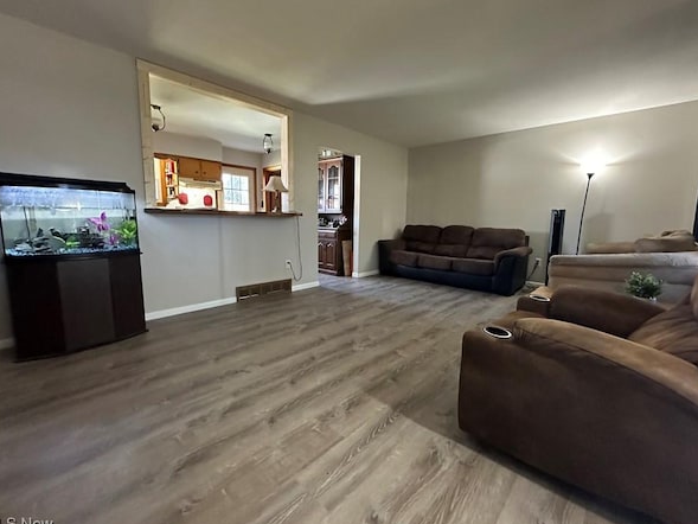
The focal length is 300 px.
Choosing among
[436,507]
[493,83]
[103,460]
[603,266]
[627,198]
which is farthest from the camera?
[627,198]

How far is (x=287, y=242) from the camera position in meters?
4.42

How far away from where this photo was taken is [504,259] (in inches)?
165

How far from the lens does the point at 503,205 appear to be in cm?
510

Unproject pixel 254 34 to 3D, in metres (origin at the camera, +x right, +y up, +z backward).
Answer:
(-0.75, 1.82, -2.40)

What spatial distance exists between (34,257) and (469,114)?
4786mm

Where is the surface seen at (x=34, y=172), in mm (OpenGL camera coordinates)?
(-2508, 720, -2491)

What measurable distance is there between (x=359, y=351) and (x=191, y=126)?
497 centimetres

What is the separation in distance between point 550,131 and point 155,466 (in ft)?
19.1

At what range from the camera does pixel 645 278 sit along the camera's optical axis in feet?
6.89

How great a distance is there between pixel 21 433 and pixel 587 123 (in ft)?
20.8

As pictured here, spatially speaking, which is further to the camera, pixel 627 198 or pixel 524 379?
pixel 627 198

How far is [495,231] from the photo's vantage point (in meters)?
4.94

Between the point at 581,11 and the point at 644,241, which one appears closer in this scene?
the point at 581,11

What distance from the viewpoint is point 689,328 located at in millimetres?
1135

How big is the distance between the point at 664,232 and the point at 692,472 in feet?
12.3

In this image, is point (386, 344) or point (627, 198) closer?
point (386, 344)

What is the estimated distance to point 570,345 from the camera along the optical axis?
1088 millimetres

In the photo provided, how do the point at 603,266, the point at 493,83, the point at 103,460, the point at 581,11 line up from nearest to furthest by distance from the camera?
the point at 103,460, the point at 581,11, the point at 603,266, the point at 493,83

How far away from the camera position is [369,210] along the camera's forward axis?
5.63 metres

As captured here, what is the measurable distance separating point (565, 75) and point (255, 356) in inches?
154

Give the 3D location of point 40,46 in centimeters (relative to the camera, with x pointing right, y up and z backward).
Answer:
(-243, 171, -244)

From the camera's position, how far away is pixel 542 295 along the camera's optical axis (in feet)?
7.45
